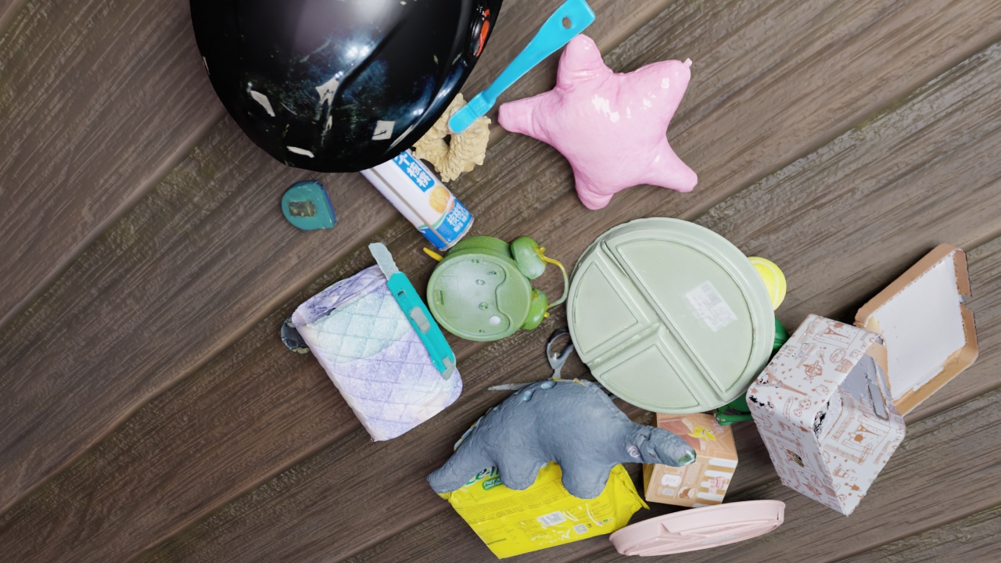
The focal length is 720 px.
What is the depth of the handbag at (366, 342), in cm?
84.7
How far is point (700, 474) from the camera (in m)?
0.869
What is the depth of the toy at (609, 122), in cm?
67.9
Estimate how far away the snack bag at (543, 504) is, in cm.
95.1
